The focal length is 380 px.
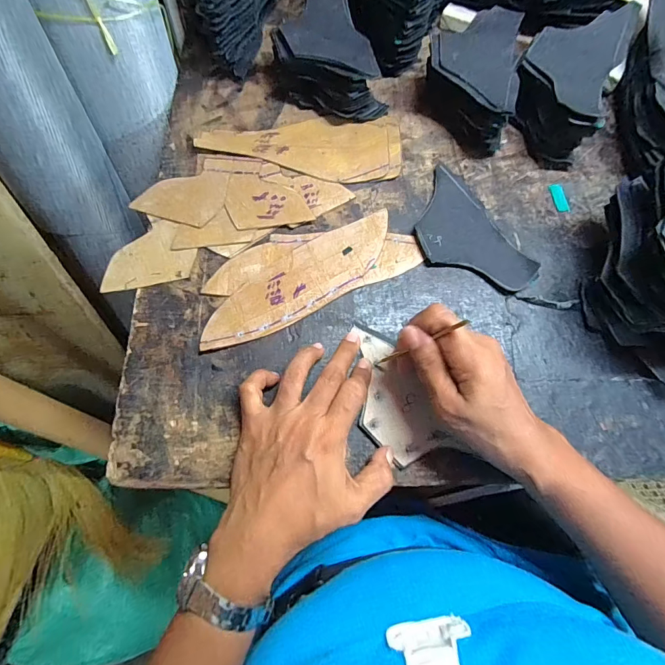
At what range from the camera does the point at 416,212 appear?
0.384 m

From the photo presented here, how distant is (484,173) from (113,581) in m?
0.795

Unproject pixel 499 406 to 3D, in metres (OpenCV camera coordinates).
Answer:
(0.106, 0.045, 0.251)

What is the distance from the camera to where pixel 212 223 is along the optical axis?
0.363m

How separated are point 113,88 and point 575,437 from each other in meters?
0.554

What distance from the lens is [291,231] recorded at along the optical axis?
0.368 m

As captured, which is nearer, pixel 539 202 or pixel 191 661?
pixel 191 661

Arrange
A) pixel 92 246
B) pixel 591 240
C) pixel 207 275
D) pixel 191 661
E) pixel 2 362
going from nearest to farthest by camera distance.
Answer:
pixel 191 661, pixel 207 275, pixel 591 240, pixel 92 246, pixel 2 362

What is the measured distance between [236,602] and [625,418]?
1.076 feet

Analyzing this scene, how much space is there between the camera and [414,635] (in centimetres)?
21.7

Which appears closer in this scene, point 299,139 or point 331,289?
point 331,289

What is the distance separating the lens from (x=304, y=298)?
346 millimetres

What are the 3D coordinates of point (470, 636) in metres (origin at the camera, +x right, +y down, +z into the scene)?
(0.069, 0.153, 0.210)

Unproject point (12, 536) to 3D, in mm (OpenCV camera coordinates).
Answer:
(-529, 331, 638)

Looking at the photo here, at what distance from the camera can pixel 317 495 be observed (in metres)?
0.265

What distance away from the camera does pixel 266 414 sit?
0.291 meters

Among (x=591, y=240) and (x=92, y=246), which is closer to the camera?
(x=591, y=240)

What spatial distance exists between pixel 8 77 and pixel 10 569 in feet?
2.362

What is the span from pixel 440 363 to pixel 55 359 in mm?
623

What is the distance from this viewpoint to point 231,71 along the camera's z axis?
411 mm

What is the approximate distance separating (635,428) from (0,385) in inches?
24.95

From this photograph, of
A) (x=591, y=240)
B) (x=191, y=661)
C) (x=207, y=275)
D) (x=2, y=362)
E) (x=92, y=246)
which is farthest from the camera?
(x=2, y=362)

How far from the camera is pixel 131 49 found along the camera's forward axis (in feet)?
1.166
